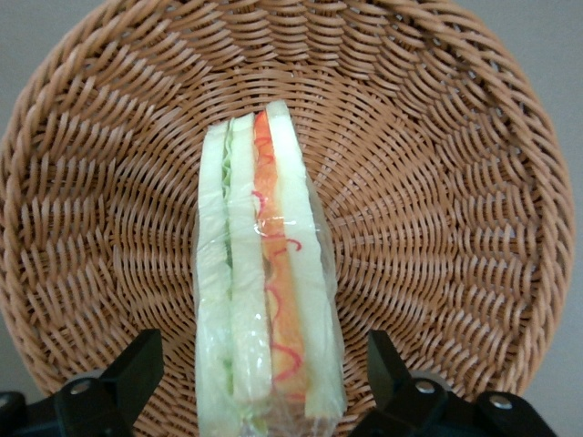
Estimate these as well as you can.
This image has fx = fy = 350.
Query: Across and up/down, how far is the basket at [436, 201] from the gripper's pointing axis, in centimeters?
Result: right 9.8 cm, up 5.6 cm
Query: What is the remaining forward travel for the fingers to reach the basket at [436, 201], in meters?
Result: 0.058 m
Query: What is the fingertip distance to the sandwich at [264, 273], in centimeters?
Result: 5.0 cm
